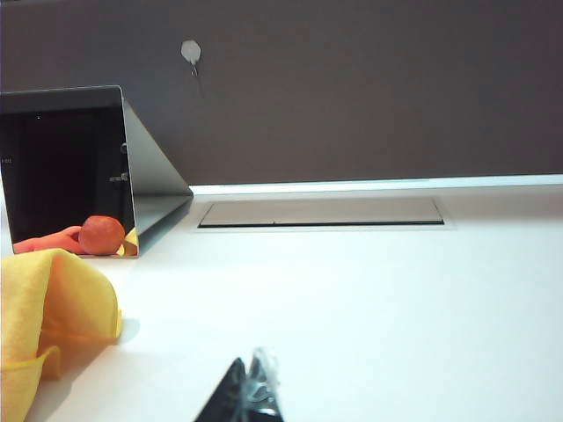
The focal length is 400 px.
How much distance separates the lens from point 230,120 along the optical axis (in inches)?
26.64

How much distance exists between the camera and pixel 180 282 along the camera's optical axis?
0.49 m

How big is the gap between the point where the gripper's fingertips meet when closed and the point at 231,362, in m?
0.29

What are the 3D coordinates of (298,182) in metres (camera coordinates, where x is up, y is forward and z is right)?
(0.049, 0.718, 0.022)

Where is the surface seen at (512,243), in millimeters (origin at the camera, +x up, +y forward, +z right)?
(-44, 511, 287)

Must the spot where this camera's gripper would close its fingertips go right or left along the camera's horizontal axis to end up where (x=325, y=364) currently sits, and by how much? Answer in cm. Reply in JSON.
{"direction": "right", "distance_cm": 4.3}

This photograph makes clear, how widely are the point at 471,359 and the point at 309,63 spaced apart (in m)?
0.47

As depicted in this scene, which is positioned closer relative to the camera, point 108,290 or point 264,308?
point 108,290

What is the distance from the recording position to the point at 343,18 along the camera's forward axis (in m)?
0.59

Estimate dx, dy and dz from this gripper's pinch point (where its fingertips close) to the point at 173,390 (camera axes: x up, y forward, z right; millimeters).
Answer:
(-118, 249, -88)

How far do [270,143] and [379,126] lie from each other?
0.605 feet

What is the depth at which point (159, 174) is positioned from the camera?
2.172 feet

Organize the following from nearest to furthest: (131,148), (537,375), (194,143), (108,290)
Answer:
(537,375) → (108,290) → (131,148) → (194,143)

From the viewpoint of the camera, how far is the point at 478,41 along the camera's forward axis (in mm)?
584

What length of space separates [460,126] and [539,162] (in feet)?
0.48

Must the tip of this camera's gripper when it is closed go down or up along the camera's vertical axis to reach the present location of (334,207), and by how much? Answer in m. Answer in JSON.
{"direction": "up", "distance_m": 0.040}

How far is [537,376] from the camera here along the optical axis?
0.33 meters

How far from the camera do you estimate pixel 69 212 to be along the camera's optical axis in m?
0.56

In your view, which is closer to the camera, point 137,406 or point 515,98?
point 137,406

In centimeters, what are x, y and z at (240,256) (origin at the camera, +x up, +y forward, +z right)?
(-6.3, 53.7, -6.2)

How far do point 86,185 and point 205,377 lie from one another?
13.22 inches

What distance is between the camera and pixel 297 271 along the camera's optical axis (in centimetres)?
49.3

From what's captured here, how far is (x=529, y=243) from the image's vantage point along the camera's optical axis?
50.8 centimetres

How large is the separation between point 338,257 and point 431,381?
0.21 m

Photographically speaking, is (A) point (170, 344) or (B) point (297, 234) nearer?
(A) point (170, 344)

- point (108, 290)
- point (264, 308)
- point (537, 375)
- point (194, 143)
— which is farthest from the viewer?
point (194, 143)

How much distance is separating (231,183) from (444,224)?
370 millimetres
